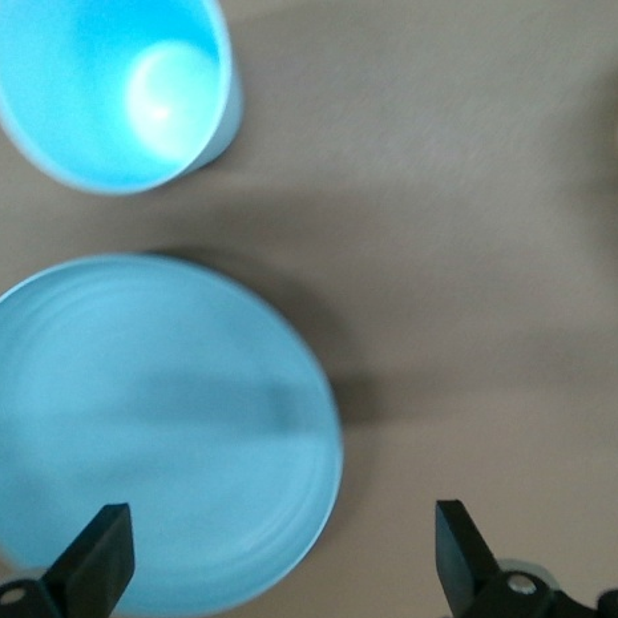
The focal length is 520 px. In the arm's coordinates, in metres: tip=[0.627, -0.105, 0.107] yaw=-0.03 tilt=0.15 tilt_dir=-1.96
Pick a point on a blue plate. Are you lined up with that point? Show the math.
Blue plate: pixel (134, 379)
Going straight down, the gripper lands at: (307, 385)
Error right in the picture ≈ -0.093 m
Error up in the picture ≈ 0.000 m
Picture right, in the arm's axes = (cos(yaw), sin(yaw)) = (cos(-0.03), sin(-0.03)) = (1.000, -0.030)
Picture up, in the arm's axes = (-sin(yaw), cos(yaw)) = (0.030, 1.000)
Move = error right × picture right + error up × picture up = -0.093 × (1.000, -0.030) + 0.000 × (0.030, 1.000) = (-0.093, 0.003) m
New position = tip + move = (0.627, -0.105) + (-0.093, 0.003) = (0.534, -0.102) m
Length of the move = √((-0.093)² + 0.003²) = 0.093 m
Lined up (within 0.02 m)? 0.093 ≥ 0.02, so no
